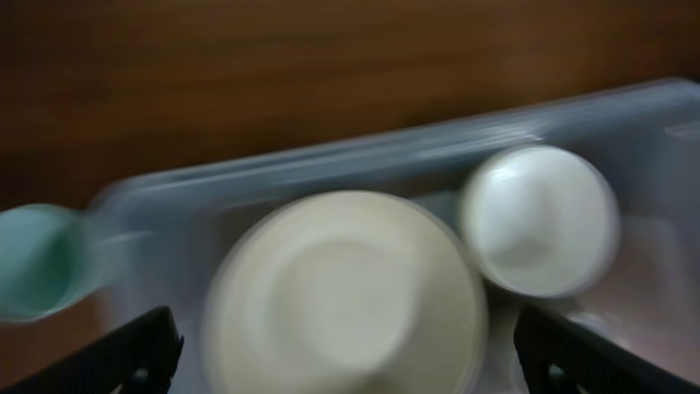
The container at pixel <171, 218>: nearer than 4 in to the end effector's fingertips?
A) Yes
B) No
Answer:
B)
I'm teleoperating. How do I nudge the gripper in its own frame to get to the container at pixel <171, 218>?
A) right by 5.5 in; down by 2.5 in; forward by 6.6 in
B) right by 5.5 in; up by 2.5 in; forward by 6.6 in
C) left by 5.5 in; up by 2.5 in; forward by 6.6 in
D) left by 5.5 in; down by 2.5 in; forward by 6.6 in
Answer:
D)
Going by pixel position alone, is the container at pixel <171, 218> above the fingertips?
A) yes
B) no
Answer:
A)
